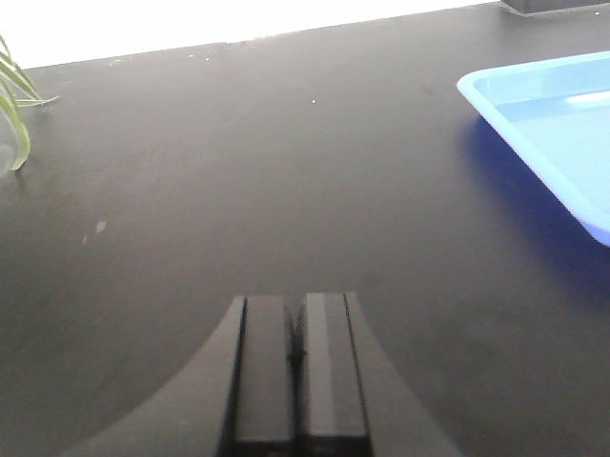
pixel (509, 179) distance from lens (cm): 36.6
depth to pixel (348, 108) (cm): 51.5
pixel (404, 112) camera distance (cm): 48.4
